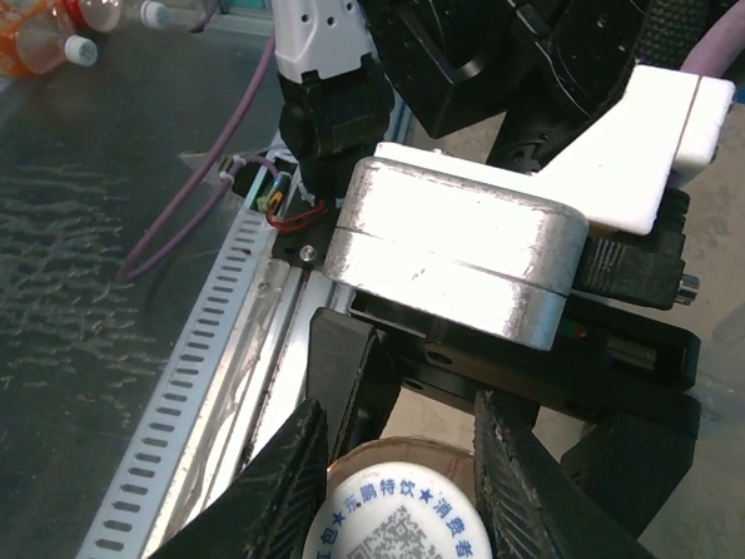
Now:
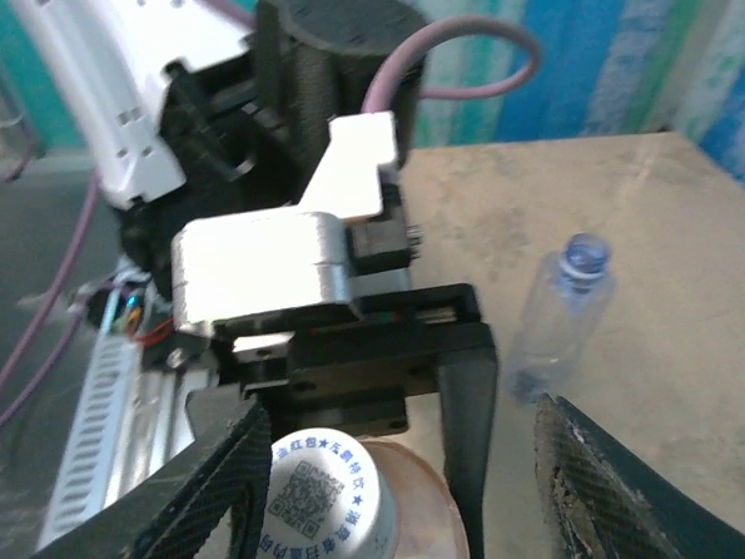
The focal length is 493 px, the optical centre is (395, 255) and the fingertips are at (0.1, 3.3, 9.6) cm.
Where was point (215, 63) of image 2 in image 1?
out of view
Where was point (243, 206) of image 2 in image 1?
[447, 111]
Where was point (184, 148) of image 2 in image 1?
[394, 23]
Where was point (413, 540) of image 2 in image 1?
out of view
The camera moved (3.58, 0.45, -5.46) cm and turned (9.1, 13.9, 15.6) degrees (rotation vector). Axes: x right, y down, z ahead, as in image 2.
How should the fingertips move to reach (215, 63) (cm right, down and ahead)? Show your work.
Match in image 1: out of view, so can't triangulate
Depth by eye: about 24.5 cm
Right of the camera = (x - centre x) * depth / focal length = (215 - 395) * 24.5 / 493 = -8.9 cm
Down from the camera = (y - centre y) * depth / focal length = (63 - 255) * 24.5 / 493 = -9.5 cm
From the fingertips = (right, down, depth) - fingertips = (-8.9, -9.5, 24.5) - (0.1, 3.3, 9.6) = (-9.0, -12.8, 14.9) cm
Between the fingers? no
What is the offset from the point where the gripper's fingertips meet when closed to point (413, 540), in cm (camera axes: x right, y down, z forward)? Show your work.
Match in image 1: out of view, so can't triangulate
Depth by eye: about 12.7 cm
Right of the camera = (x - centre x) * depth / focal length = (413 - 395) * 12.7 / 493 = 0.5 cm
Down from the camera = (y - centre y) * depth / focal length = (540 - 255) * 12.7 / 493 = 7.3 cm
From the fingertips = (right, down, depth) - fingertips = (0.5, 7.3, 12.7) - (0.1, 3.3, 9.6) = (0.4, 4.0, 3.1) cm
Between the fingers? no
